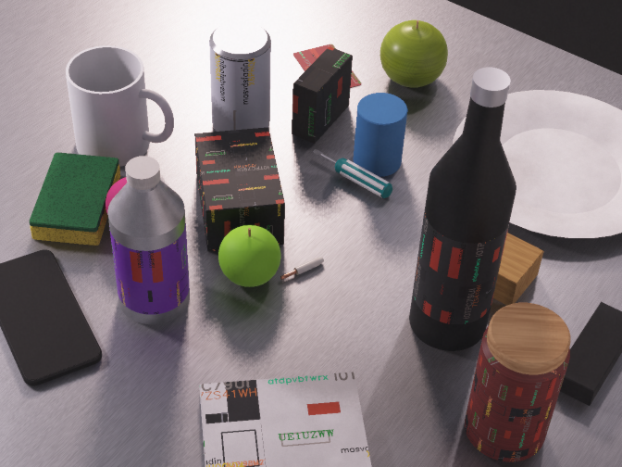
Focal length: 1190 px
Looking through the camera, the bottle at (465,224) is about 1.020 metres away.
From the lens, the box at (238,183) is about 1.207 metres away.
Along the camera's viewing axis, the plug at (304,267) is 1.202 metres out.
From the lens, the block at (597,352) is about 1.119 metres away.
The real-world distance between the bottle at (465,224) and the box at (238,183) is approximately 0.281 metres.
